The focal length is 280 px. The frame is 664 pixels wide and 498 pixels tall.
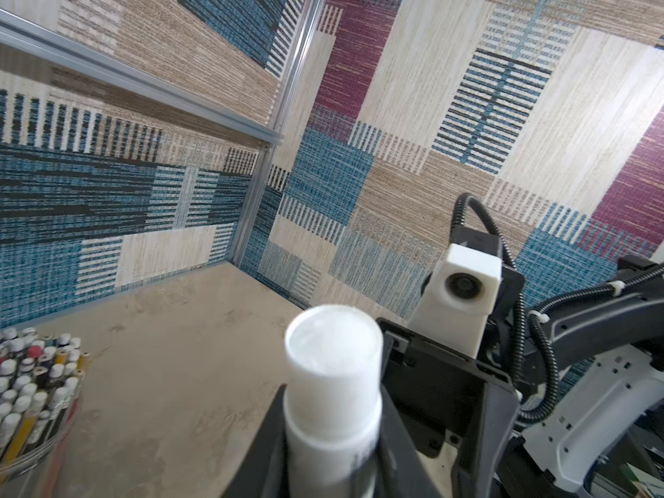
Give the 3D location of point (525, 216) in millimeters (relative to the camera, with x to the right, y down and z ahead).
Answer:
(438, -69, 630)

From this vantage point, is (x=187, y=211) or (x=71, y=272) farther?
(x=187, y=211)

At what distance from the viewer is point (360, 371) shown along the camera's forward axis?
0.063 metres

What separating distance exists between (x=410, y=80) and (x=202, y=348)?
0.714 meters

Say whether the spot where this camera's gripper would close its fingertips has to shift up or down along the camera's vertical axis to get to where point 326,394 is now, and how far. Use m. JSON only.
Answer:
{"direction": "up", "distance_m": 0.018}

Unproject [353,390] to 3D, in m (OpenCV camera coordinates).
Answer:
(0.005, 0.030, 0.064)

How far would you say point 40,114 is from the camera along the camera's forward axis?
0.363 metres

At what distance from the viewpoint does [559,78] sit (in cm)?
56.7

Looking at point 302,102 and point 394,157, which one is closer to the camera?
point 394,157

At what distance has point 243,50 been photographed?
1.940ft

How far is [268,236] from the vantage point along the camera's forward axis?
868mm

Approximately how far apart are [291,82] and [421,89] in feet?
1.129

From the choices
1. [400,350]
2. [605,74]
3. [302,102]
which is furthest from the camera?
[302,102]

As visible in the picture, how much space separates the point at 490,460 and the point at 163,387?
453 millimetres

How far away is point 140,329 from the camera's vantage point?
19.85 inches

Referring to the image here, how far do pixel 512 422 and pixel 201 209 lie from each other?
0.720 metres

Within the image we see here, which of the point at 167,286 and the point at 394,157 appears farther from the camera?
the point at 394,157

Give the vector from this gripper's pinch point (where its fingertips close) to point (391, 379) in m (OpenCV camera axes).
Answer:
(0.044, 0.040, 0.110)

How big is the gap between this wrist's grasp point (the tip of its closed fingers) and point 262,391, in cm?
45.9

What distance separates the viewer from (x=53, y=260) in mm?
453

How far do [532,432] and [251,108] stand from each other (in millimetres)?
811

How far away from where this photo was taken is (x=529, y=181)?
61.6 cm

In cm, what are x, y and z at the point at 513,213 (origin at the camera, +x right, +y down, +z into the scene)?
(41.4, -7.8, 63.7)

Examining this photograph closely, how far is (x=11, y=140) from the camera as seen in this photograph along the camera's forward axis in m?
0.350

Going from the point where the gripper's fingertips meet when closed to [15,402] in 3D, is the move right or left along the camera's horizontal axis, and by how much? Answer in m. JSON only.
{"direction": "left", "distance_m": 0.198}

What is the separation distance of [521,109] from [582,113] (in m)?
0.111

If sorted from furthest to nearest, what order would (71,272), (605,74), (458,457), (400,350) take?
(605,74) > (71,272) > (400,350) > (458,457)
